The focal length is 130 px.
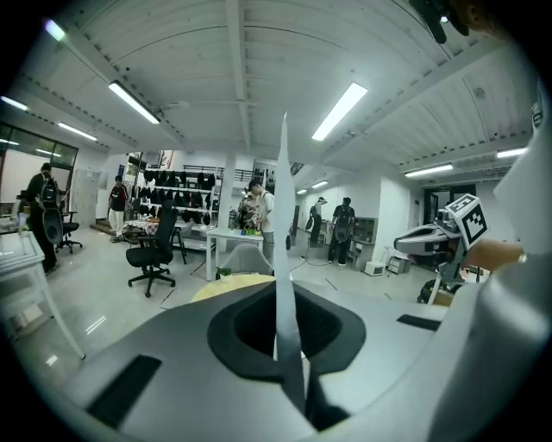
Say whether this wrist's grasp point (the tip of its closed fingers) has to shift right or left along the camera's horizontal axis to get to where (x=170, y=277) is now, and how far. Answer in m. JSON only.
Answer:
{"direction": "left", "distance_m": 1.597}

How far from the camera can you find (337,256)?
3288 millimetres

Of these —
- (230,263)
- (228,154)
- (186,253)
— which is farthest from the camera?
(228,154)

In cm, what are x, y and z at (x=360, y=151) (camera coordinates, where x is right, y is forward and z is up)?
(201.7, 266.8, 164.9)

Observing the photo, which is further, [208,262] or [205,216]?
[205,216]

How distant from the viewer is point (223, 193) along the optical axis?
305.5cm

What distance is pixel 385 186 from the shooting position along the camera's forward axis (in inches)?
108.65

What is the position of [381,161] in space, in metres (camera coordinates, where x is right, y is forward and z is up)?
(2.754, 2.749, 1.513)

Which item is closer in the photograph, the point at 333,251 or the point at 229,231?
the point at 229,231

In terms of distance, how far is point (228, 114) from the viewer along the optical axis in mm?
1990

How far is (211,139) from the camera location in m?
2.90

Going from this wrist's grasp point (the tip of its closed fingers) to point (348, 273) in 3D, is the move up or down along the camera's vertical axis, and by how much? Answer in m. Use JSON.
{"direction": "down", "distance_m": 1.160}

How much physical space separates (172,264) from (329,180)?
5.61 meters

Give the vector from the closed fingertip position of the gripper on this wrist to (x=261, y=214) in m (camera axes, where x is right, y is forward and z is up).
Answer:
(-0.237, 1.794, 0.120)

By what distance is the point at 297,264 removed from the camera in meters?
2.86

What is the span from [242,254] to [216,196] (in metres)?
2.37

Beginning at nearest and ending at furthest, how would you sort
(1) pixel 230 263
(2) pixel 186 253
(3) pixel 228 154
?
1. (1) pixel 230 263
2. (2) pixel 186 253
3. (3) pixel 228 154

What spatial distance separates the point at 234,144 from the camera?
300.4 cm

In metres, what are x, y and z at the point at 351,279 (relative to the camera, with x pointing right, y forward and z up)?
(1.510, 2.318, -1.231)

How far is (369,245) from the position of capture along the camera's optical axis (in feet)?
9.01

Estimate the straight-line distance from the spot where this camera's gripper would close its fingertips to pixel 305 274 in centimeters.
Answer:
258.2

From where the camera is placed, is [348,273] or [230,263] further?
[348,273]

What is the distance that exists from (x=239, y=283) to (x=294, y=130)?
2859mm

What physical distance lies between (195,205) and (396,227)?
5.06m

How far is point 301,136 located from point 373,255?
3291 mm

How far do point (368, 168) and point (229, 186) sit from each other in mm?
3828

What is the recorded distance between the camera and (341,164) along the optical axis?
3467 mm
